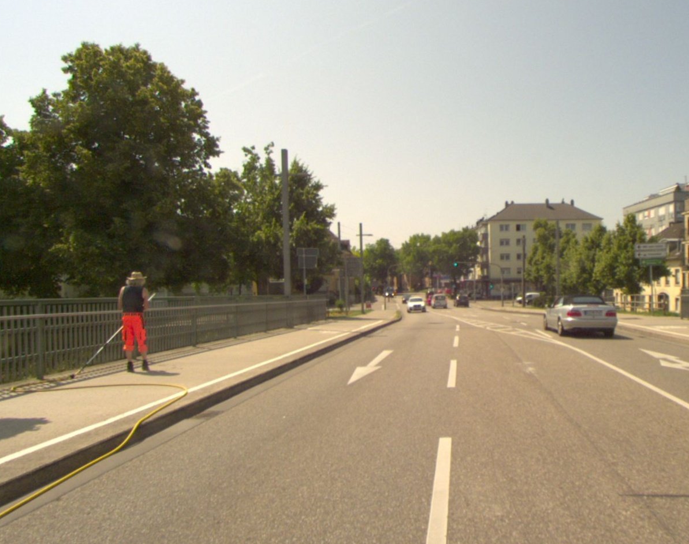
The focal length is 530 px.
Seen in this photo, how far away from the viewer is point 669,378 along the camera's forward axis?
856 centimetres

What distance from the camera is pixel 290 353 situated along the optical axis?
13453 millimetres

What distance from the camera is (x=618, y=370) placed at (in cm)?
957

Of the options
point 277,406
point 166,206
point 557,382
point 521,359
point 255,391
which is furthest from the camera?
point 166,206

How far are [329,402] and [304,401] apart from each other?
0.44 meters

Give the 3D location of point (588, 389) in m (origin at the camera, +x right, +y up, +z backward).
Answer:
(3.93, -1.87, -7.82)

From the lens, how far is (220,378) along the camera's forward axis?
9.95 m

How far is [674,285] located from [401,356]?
47796mm

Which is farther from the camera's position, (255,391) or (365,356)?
(365,356)

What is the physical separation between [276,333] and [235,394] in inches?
452

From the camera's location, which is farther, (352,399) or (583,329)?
(583,329)

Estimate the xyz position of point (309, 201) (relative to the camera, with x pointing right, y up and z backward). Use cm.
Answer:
(-168, 400, -3126)

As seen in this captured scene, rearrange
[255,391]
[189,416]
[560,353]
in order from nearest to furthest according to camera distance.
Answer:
[189,416], [255,391], [560,353]

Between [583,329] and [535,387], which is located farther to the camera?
[583,329]

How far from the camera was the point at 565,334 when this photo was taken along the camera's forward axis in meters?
15.1

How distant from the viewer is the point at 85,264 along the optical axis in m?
25.8

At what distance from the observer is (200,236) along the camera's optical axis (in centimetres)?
3150

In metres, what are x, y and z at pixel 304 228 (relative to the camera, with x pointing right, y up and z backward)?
(-1.88, 2.28, -29.17)

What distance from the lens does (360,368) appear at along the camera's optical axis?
37.6 feet

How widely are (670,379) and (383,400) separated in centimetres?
512

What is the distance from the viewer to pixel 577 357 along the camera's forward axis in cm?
1162

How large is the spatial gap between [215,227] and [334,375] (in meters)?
22.6

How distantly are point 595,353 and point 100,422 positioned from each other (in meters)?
10.7
